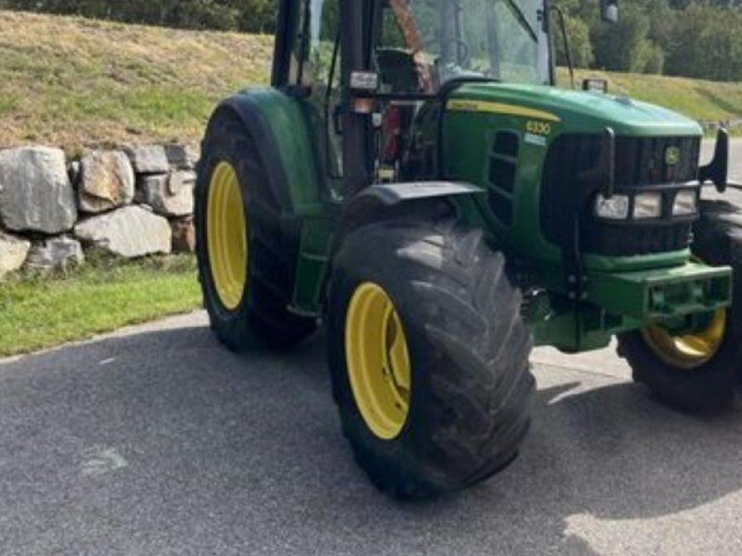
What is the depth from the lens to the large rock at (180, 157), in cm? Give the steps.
Opposite edges: (166, 154), (199, 154)
Physical size across the view ~ 29.2 cm
Size in the image = 199 - 166 = 33 px
Focal length ~ 900 px
Depth = focal length * physical size / size in the image = 900 * 29.2 / 33 = 796.4 cm
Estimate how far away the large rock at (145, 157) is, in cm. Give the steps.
Opposite edges: (129, 159), (168, 159)
Physical size across the view ~ 33.2 cm
Size in the image = 168 - 129 = 39 px
Depth = focal length * physical size / size in the image = 900 * 33.2 / 39 = 766.2 cm
